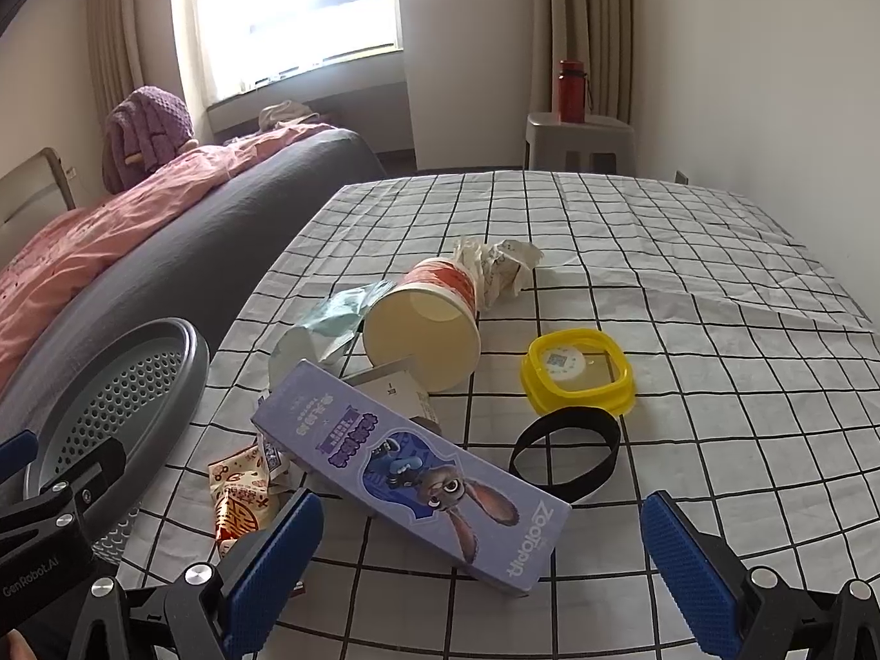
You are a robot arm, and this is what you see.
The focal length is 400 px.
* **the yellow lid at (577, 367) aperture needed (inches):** 2.8
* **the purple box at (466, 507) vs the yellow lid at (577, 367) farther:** yellow lid
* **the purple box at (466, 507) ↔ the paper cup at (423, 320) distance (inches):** 4.5
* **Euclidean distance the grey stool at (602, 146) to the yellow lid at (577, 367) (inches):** 34.8
